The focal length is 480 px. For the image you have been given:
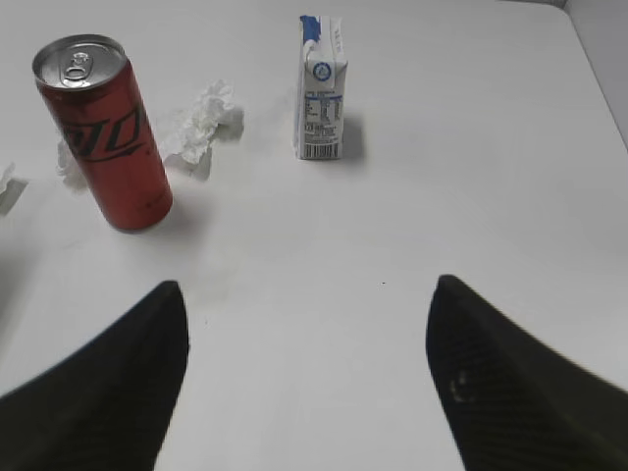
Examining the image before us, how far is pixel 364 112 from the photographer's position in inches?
18.88

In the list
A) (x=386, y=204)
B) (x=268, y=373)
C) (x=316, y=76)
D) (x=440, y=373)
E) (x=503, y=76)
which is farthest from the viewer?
(x=503, y=76)

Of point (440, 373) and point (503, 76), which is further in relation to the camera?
point (503, 76)

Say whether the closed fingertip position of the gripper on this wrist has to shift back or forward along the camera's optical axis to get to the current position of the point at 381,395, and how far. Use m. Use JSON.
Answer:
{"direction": "forward", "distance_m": 0.190}

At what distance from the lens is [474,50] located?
549 millimetres

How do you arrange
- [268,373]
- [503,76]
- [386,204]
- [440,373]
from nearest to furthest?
1. [440,373]
2. [268,373]
3. [386,204]
4. [503,76]

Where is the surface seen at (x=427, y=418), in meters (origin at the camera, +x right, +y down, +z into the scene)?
(0.070, 0.126, 0.304)

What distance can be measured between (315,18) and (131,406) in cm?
36.2

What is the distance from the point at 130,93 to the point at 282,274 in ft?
0.53

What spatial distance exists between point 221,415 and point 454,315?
0.24m

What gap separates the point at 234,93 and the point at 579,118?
34.7cm

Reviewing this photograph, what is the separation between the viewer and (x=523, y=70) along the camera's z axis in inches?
20.88

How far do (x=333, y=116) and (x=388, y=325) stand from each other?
0.564 ft

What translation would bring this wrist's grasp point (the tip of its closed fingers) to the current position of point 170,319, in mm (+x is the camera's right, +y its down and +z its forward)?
(-31, -3, -15)

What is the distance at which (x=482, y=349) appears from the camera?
0.296 ft

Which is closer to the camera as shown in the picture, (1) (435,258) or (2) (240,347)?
(2) (240,347)

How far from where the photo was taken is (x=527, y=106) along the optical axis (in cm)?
49.4

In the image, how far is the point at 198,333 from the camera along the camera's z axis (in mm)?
332

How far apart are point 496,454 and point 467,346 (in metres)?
0.02

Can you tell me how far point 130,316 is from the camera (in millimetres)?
99

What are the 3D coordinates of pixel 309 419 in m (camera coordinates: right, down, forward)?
(-0.004, 0.125, 0.300)

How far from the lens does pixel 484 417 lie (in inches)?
3.55

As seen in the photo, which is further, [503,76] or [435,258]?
[503,76]

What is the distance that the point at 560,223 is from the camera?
0.41 metres

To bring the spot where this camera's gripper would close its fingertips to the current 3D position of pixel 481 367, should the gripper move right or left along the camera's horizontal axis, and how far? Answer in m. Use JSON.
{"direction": "right", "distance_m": 0.032}

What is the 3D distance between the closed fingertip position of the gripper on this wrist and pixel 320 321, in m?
0.23

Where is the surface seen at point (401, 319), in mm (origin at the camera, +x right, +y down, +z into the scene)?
(61, 73, 345)
